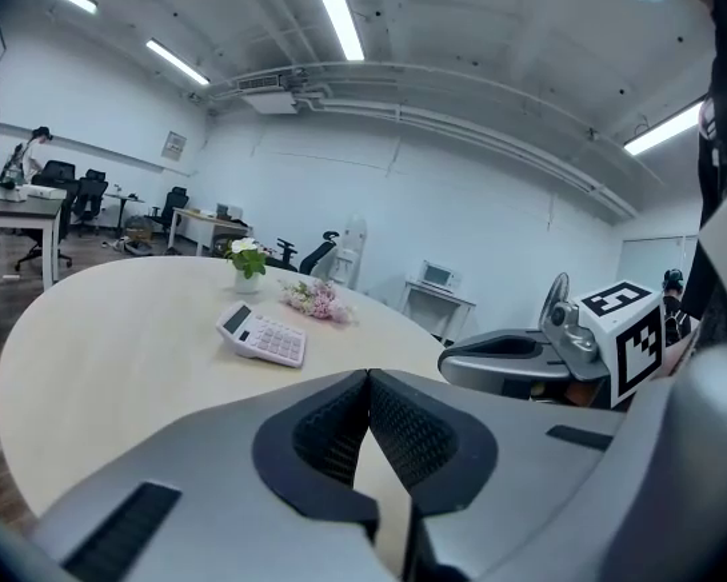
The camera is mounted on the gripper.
> How far off is the spot at (470, 275) from the spot at (327, 122) (centimeters)? Number only.
345
> How far is the spot at (470, 275) from me, looking through this camera (centimeters)? Number only.
264
> Along the viewing direction, how far away is the spot at (246, 143) (centimeters)? Number only.
315
> Can you tell how far the spot at (275, 116) is from the camera (centimeters)? Number only.
295
> Say the depth of the spot at (547, 199). I need it in centimeters. Number only.
224
> Are the camera and the spot at (490, 322) separated by more than 550 centimeters?
no
> the depth at the spot at (334, 160) (centimeters)? Number only.
285
